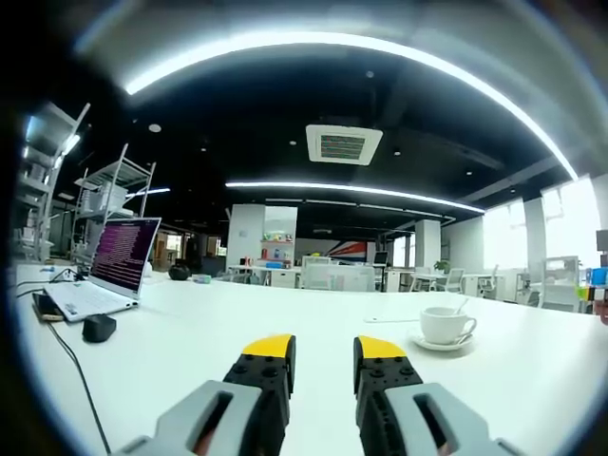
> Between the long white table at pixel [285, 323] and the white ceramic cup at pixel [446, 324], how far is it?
Just about 37.5 cm.
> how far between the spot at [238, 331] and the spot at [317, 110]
About 239.7 cm, straight-line.
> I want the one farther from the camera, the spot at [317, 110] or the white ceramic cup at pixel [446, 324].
That would be the spot at [317, 110].
